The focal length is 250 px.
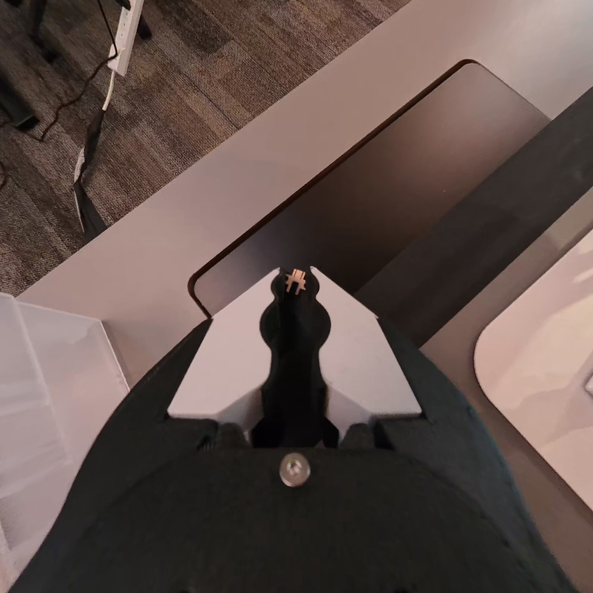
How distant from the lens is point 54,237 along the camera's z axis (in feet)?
2.92

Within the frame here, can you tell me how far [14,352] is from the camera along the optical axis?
0.09 metres

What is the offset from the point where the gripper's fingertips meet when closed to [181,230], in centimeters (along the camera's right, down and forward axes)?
(-7.5, -2.8, 1.0)

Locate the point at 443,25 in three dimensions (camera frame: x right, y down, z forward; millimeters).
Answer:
(109, -199, 183)

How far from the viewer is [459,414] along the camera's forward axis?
63 millimetres

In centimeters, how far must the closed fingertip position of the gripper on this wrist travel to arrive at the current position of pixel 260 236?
3.4

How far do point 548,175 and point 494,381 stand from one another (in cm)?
13.8

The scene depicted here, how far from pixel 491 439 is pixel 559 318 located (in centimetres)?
13.3

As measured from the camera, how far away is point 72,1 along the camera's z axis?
1.06m

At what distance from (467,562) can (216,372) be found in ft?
0.21

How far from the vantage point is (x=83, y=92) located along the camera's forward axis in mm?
984

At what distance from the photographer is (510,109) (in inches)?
6.68

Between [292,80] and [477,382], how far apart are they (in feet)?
4.03

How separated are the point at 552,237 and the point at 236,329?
19.5 cm

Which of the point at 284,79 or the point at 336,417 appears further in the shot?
the point at 284,79

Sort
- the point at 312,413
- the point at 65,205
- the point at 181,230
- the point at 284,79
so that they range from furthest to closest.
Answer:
1. the point at 284,79
2. the point at 65,205
3. the point at 181,230
4. the point at 312,413

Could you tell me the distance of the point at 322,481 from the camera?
4.7 centimetres

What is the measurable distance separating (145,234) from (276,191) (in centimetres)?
9.0

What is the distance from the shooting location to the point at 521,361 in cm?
13.8

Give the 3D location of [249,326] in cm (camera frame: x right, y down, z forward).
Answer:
(-1.7, 1.1, 9.1)

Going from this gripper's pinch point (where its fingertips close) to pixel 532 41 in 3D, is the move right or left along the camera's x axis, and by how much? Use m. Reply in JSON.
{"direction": "right", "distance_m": 0.169}

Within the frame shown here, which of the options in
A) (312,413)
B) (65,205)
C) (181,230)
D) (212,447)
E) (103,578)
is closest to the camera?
(103,578)

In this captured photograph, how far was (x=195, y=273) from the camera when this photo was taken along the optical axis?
0.16 m

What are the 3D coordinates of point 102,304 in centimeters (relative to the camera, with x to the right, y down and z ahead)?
(-12.0, 0.5, 15.5)

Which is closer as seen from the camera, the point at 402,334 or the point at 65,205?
the point at 402,334

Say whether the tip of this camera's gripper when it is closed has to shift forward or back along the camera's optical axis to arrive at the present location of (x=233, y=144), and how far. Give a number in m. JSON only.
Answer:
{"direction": "forward", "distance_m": 0.020}

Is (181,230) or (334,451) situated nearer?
(334,451)
